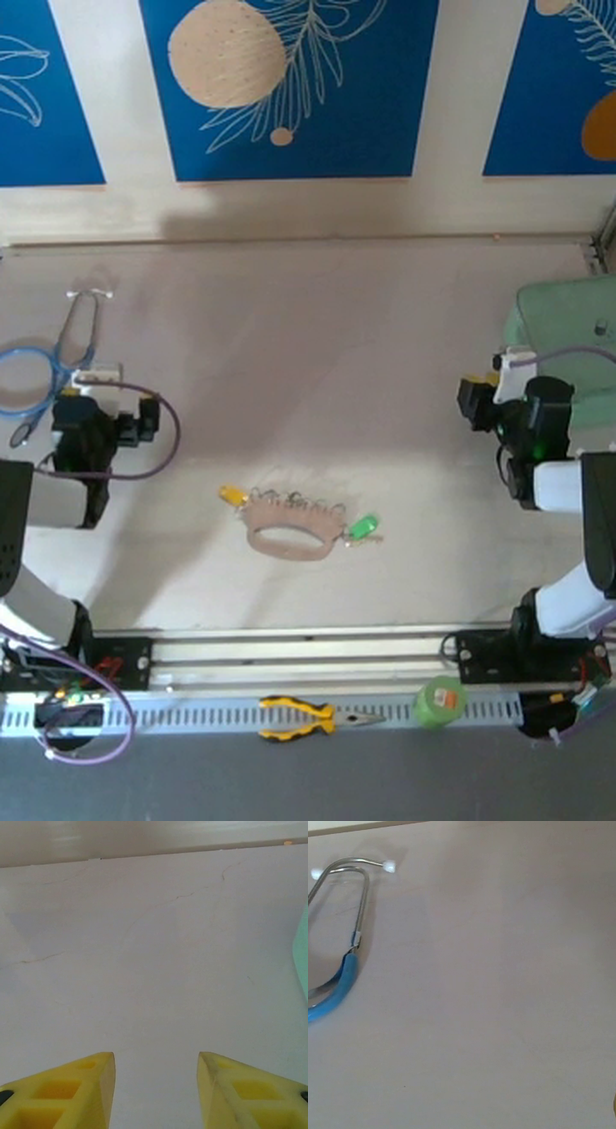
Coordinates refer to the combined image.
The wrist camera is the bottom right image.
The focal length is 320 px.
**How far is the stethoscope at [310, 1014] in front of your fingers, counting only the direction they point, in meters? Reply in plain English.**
Looking down the gripper's axis, the fingertips are behind the stethoscope at [310, 1014] by 0.094 meters.

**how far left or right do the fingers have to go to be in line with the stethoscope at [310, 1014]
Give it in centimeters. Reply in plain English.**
Compared with the fingertips, the stethoscope at [310, 1014] sits off to the side by 8.6 centimeters left.

